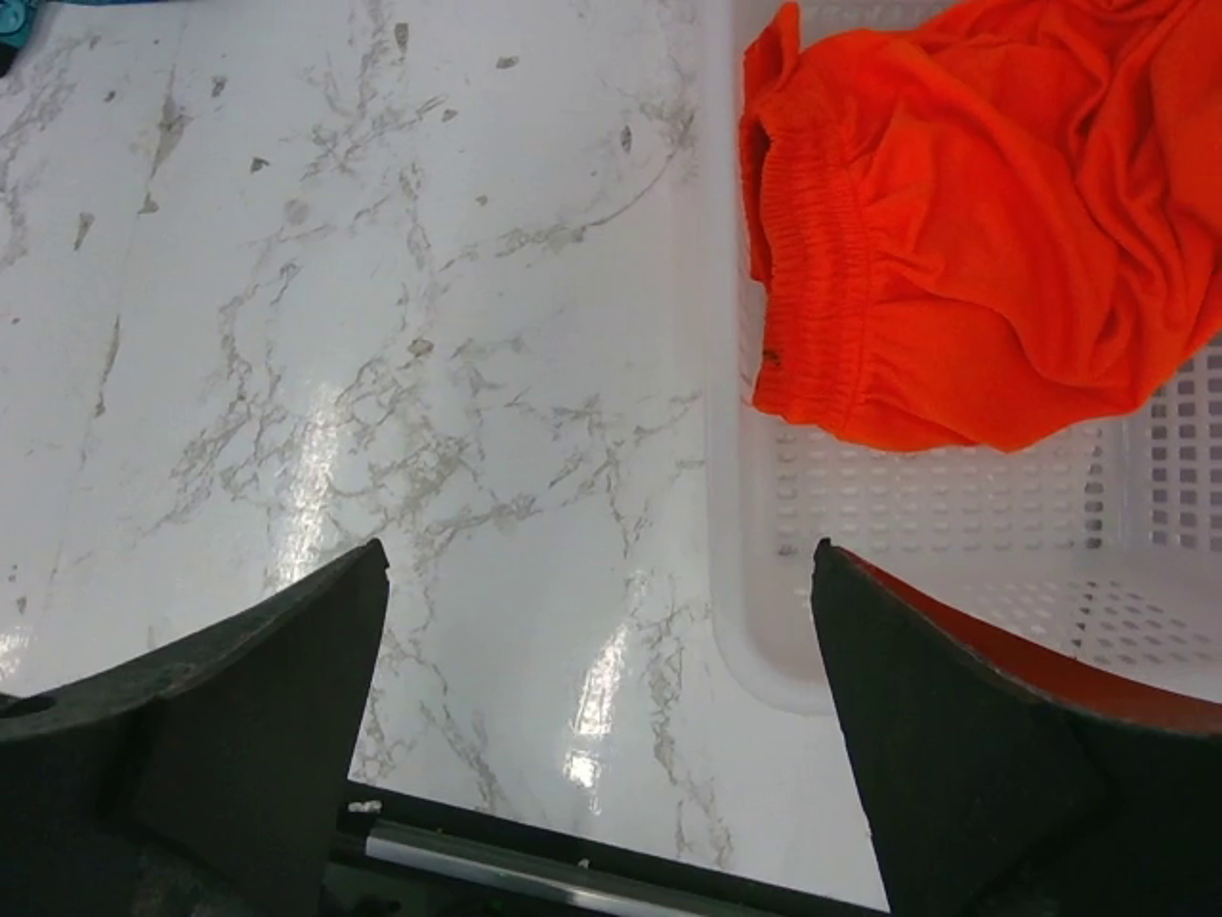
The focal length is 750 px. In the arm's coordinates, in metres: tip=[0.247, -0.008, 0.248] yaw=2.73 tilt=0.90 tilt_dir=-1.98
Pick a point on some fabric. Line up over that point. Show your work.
Fabric: at (982, 190)
Where the gripper would land: (604, 514)
Offset right in the image ~ 0.162 m
Offset up in the image ~ 0.141 m
Image right, in the arm's axes = (cos(yaw), sin(yaw)) = (cos(2.73), sin(2.73)) = (-0.916, 0.400)
Image up, in the arm's axes = (-sin(yaw), cos(yaw)) = (-0.400, -0.916)
Move = offset right * image right + offset up * image up = 0.162 * (-0.916, 0.400) + 0.141 * (-0.400, -0.916) = (-0.205, -0.064) m
Target = tip + move = (0.247, -0.008) + (-0.205, -0.064) = (0.042, -0.072) m
Distance to move = sqrt((-0.205)**2 + (-0.064)**2) = 0.215 m
Lined up to begin with (within 0.02 m)? 0.215 >= 0.02, so no
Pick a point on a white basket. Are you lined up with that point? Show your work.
White basket: at (1079, 543)
Where the gripper would land: (604, 514)
Offset right in the image ~ 0.246 m
Offset up in the image ~ -0.016 m
Image right, in the arm's axes = (cos(yaw), sin(yaw)) = (cos(2.73), sin(2.73)) = (-0.916, 0.400)
Image up, in the arm's axes = (-sin(yaw), cos(yaw)) = (-0.400, -0.916)
Move = offset right * image right + offset up * image up = 0.246 * (-0.916, 0.400) + (-0.016) * (-0.400, -0.916) = (-0.219, 0.113) m
Target = tip + move = (0.247, -0.008) + (-0.219, 0.113) = (0.028, 0.105) m
Distance to move = sqrt((-0.219)**2 + 0.113**2) = 0.246 m
Lined up (within 0.02 m)? 0.246 >= 0.02, so no
